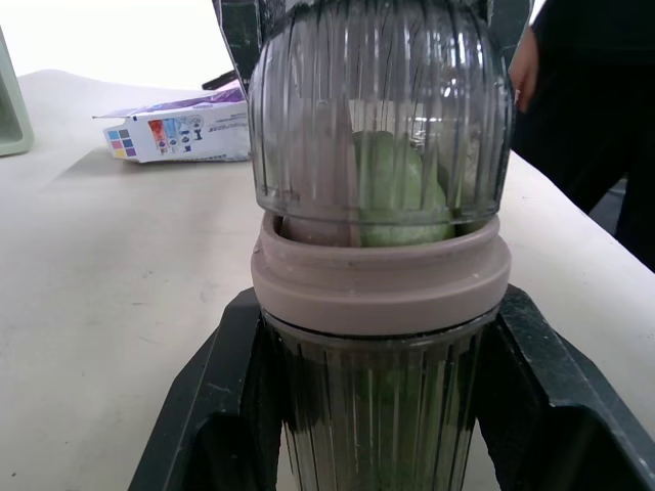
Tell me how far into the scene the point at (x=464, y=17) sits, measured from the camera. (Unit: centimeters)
6 centimeters
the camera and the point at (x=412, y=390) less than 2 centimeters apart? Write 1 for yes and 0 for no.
0
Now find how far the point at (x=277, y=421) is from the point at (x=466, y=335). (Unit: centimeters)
4 centimeters
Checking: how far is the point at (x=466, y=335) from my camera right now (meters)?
0.06 meters
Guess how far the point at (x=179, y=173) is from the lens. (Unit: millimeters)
316 millimeters
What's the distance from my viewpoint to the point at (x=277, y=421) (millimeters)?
74 millimeters
